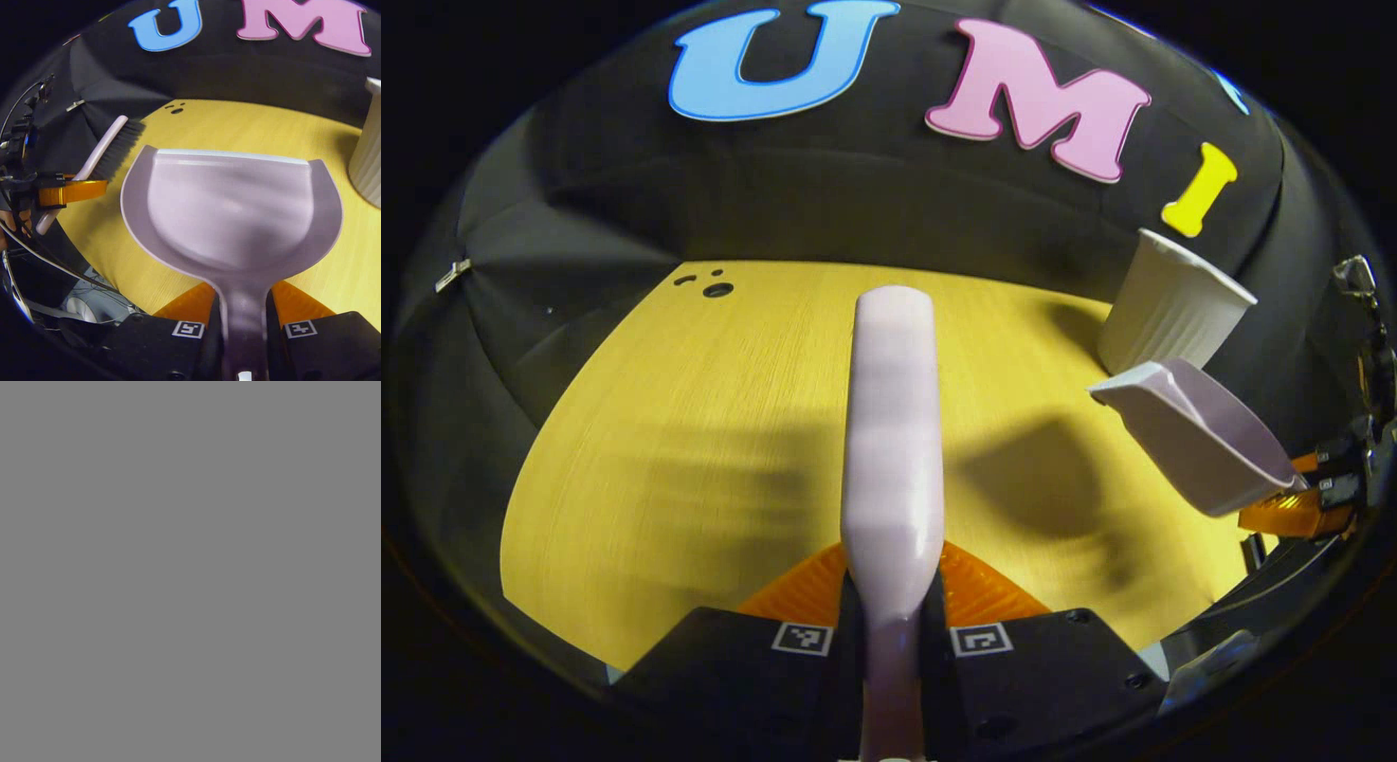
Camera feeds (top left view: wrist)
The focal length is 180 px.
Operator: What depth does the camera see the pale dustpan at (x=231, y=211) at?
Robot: Its depth is about 6.5 in.
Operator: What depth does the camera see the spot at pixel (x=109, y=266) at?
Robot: Its depth is about 13.2 in.
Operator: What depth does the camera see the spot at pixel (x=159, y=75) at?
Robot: Its depth is about 23.4 in.
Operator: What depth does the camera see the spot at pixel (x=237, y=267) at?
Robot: Its depth is about 5.4 in.
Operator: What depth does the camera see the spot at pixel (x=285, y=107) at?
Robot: Its depth is about 19.2 in.
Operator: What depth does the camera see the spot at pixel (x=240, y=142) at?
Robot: Its depth is about 17.7 in.
